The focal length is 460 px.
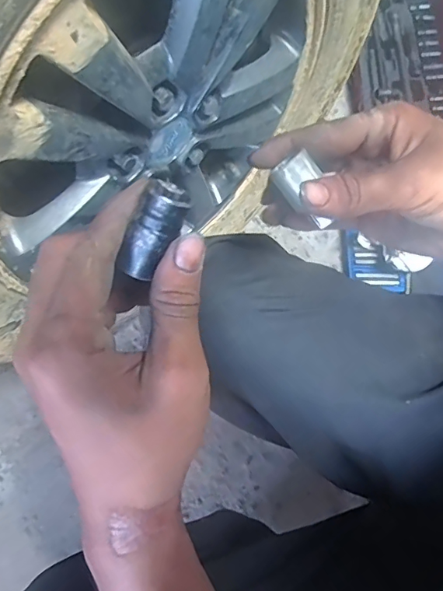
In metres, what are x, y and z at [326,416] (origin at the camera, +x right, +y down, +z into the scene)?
(0.065, 0.075, 0.284)

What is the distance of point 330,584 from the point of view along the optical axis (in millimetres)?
359

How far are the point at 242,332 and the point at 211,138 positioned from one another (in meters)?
0.335

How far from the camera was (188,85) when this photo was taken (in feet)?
1.409

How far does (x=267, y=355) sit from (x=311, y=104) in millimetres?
471

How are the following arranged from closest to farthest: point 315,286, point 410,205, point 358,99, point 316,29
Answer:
point 410,205 < point 315,286 < point 316,29 < point 358,99

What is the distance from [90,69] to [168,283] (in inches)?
8.71

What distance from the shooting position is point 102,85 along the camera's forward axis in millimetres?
348

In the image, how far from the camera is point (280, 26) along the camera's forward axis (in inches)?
20.37

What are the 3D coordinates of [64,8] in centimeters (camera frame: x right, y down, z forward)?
(-9.7, -17.9, 28.5)

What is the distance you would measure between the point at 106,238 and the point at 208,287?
0.088 meters

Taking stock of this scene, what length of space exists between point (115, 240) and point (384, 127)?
162 mm

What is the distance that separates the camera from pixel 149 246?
0.192 meters

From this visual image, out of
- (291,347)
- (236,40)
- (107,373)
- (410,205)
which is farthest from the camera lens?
(236,40)

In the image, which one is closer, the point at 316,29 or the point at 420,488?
the point at 420,488

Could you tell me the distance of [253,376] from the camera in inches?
10.62

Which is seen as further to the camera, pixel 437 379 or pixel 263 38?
pixel 263 38

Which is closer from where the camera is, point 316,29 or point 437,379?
point 437,379

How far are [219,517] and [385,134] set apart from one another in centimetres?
34.1

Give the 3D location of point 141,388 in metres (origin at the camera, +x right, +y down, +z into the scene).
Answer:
(-0.032, 0.038, 0.187)

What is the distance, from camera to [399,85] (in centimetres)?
91.1

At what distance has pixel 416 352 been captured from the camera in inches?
11.51

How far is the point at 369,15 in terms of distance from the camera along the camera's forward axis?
0.536 m
